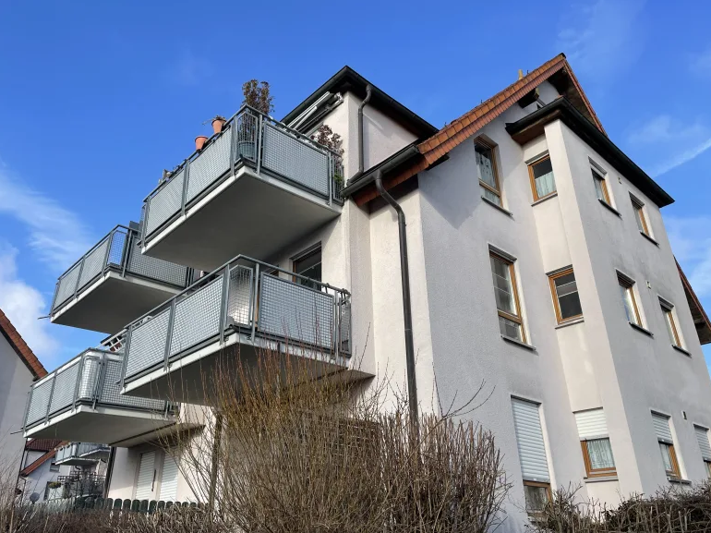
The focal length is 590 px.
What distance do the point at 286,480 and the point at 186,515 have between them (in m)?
2.36

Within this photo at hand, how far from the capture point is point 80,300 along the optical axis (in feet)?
50.0

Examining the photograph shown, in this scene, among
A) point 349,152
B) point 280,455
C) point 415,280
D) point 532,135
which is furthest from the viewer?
point 532,135

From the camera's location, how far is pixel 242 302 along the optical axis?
372 inches

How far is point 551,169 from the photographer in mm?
13944

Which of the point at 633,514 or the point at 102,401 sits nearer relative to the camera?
the point at 633,514

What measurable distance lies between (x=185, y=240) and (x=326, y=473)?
305 inches

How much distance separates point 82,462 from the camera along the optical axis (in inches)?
1352

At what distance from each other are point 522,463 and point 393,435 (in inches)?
178

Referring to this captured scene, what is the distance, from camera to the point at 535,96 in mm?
15508

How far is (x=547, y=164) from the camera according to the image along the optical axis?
1411 centimetres

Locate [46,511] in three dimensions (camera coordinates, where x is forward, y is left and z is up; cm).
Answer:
(1142, 599, -475)

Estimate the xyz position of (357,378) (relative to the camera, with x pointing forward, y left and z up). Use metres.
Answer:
(9.67, -0.04, -1.83)

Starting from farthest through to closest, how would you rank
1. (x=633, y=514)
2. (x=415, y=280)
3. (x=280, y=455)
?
(x=415, y=280)
(x=633, y=514)
(x=280, y=455)

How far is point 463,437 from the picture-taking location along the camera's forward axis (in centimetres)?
654

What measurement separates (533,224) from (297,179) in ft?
19.0

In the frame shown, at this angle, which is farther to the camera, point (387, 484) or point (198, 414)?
point (198, 414)

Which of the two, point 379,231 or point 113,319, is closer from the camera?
point 379,231

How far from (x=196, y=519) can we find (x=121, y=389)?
17.5 feet

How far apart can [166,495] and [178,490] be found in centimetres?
139

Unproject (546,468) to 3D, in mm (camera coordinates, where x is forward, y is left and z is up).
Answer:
(10153, -3266, -3464)

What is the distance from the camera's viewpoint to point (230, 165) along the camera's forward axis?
10.1m

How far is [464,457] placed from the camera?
251 inches
